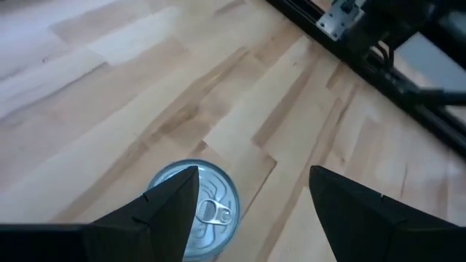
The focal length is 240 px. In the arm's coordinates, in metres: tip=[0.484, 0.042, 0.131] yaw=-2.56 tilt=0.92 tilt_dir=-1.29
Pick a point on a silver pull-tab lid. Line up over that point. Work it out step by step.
Silver pull-tab lid: pixel (212, 213)
Where the gripper would land: (192, 221)
Gap right in the image ≈ 0.012 m
Gap up in the image ≈ 0.003 m
Image right, in the arm's axes = (cos(yaw), sin(yaw)) = (cos(-2.56), sin(-2.56)) = (-0.836, -0.549)
Image up, in the arm's axes = (-sin(yaw), cos(yaw)) = (0.549, -0.836)
Move = gap right · image right + gap up · image up = 0.012 · (-0.836, -0.549) + 0.003 · (0.549, -0.836) = (-0.008, -0.009) m
Target = tip + move = (0.484, 0.042) + (-0.008, -0.009) = (0.476, 0.033) m
Length of the move = √((-0.008)² + (-0.009)²) = 0.012 m
Lined up before moving (within 0.02 m)? 0.012 < 0.02, so yes
